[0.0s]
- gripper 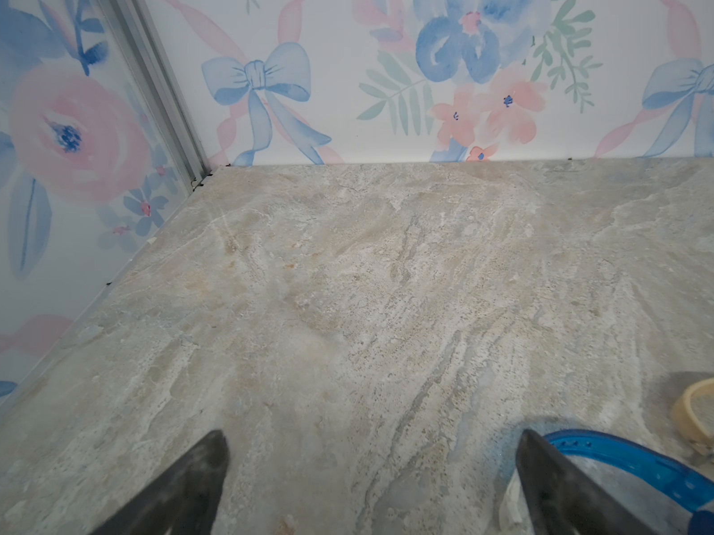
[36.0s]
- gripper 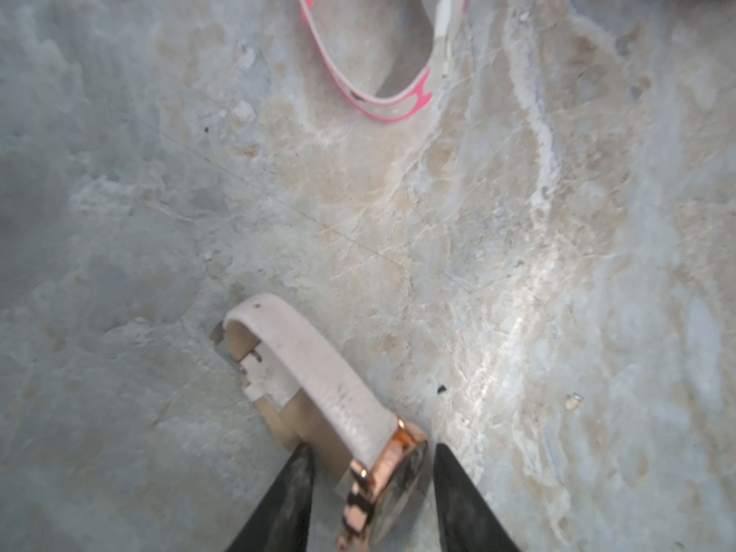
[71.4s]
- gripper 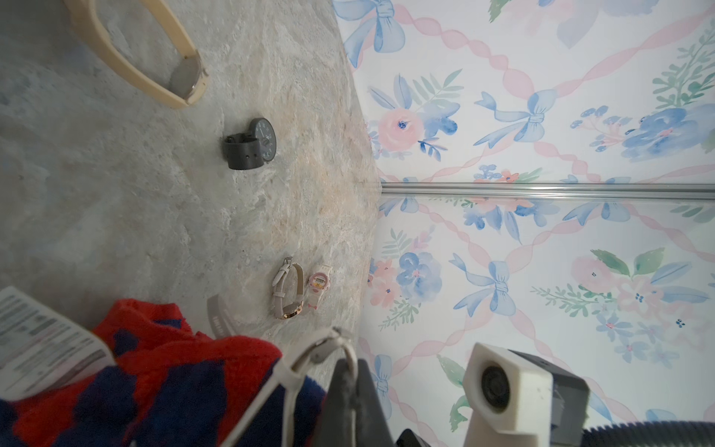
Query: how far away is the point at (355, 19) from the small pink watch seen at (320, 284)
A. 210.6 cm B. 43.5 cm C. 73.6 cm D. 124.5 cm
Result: B. 43.5 cm
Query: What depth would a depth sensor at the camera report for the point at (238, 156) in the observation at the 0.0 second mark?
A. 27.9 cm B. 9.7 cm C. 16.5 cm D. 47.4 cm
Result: D. 47.4 cm
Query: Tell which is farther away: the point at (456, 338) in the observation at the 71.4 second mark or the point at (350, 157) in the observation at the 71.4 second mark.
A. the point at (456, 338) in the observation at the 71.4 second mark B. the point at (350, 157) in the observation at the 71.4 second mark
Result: A. the point at (456, 338) in the observation at the 71.4 second mark
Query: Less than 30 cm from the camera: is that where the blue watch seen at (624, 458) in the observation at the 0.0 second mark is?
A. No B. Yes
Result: B. Yes
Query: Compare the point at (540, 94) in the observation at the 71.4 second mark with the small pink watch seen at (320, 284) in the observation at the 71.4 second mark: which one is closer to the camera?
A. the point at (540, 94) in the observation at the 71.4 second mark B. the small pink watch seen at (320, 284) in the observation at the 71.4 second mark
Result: B. the small pink watch seen at (320, 284) in the observation at the 71.4 second mark
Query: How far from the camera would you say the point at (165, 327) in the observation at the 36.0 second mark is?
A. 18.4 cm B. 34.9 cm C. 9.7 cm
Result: C. 9.7 cm
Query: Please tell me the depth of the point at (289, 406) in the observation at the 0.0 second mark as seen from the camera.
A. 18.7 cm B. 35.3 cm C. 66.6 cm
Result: A. 18.7 cm
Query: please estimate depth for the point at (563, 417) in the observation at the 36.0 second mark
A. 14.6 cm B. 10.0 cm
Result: B. 10.0 cm
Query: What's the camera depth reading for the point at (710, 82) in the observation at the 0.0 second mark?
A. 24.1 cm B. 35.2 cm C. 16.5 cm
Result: B. 35.2 cm
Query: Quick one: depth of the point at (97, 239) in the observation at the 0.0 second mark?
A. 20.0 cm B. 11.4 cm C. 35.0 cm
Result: C. 35.0 cm
